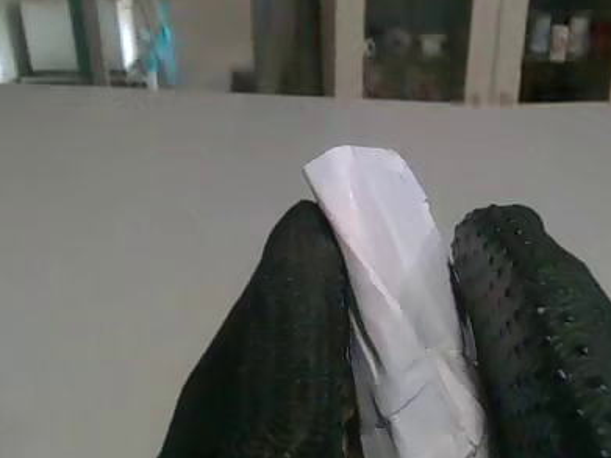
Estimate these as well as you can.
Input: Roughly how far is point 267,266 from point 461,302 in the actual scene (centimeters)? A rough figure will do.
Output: approx. 3 centimeters
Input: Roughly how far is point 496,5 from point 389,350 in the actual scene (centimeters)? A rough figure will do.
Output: approx. 128 centimeters
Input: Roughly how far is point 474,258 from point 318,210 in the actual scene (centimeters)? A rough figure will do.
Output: approx. 2 centimeters
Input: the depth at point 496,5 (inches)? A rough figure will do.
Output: approx. 48 inches
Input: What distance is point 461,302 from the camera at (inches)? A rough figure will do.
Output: approx. 3 inches
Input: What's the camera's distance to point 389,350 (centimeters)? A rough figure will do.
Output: approx. 8 centimeters
